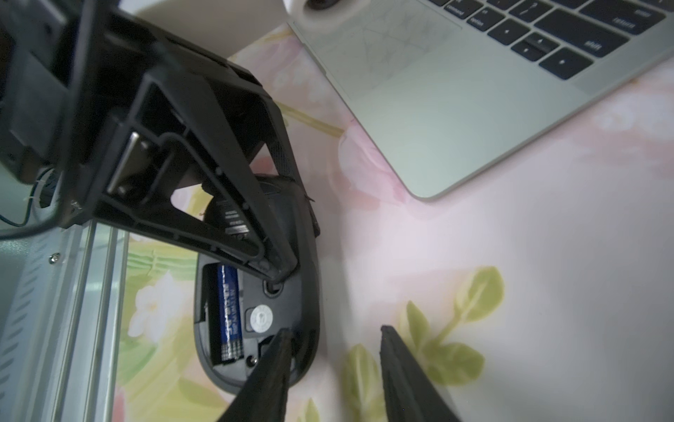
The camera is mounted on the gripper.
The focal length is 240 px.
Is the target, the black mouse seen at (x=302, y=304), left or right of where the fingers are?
In the photo, the black mouse seen at (x=302, y=304) is found to the left of the gripper.
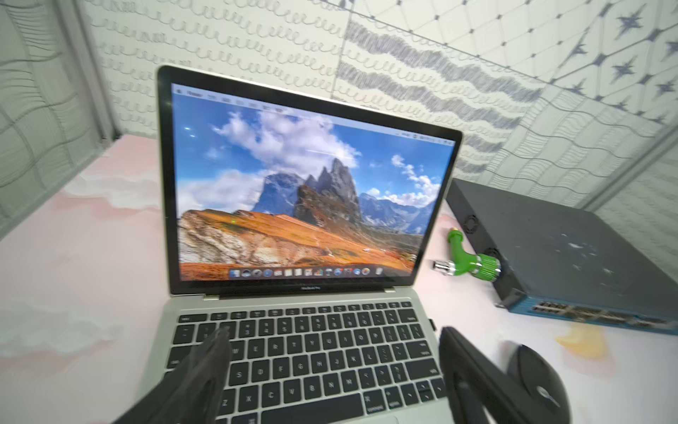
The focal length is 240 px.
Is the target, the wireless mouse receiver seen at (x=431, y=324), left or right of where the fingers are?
In the photo, the wireless mouse receiver seen at (x=431, y=324) is found to the right of the gripper.
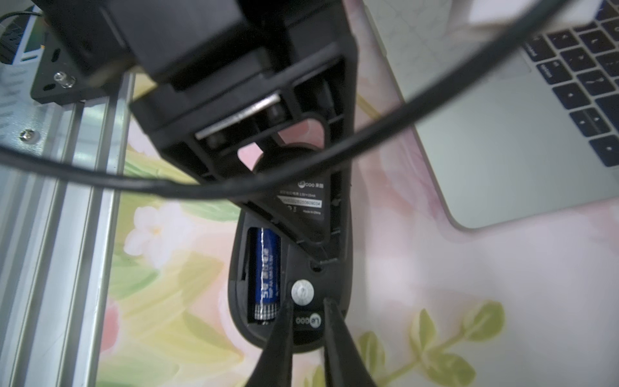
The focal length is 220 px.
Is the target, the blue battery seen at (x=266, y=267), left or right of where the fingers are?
In the photo, the blue battery seen at (x=266, y=267) is found to the left of the gripper.
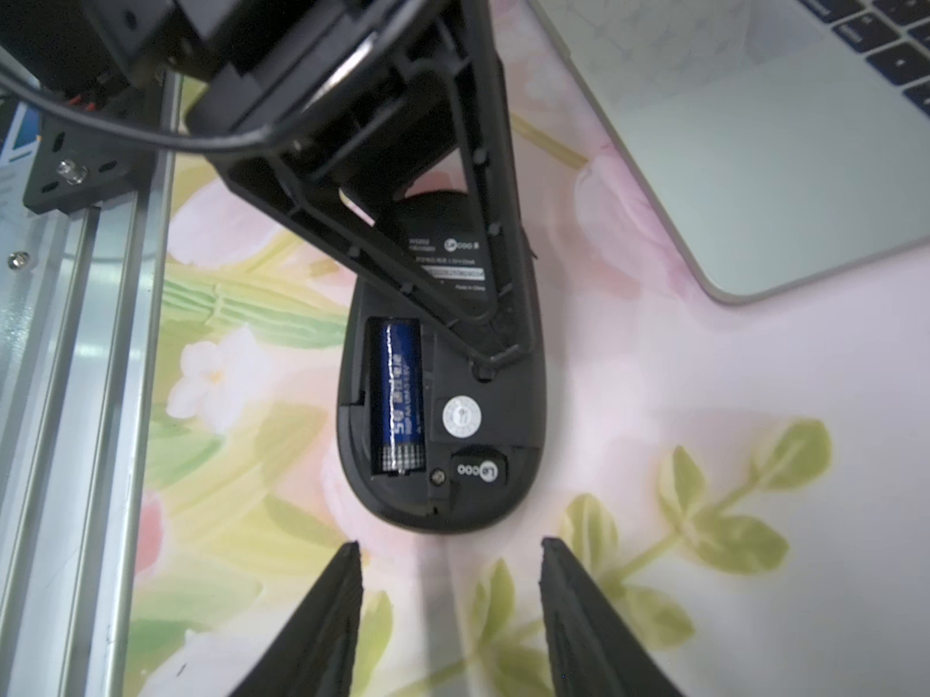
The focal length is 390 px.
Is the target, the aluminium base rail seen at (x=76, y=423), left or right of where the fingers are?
In the photo, the aluminium base rail seen at (x=76, y=423) is found to the left of the gripper.
